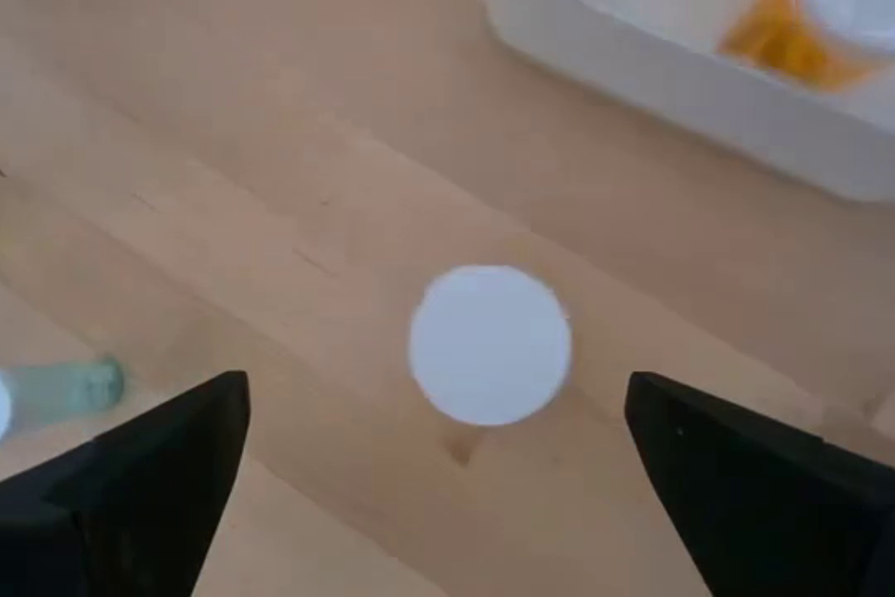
Estimate the sideways and vertical offset of the bottle at 822,42 from the gripper's line of sight. Measure in cm.
=> 10.3cm to the right, 7.0cm up.
How far in front of the tool tip does the bottle at 822,42 sit along the tool axis, ignoring sideways offset? Measure in cm.
=> About 6.2cm.
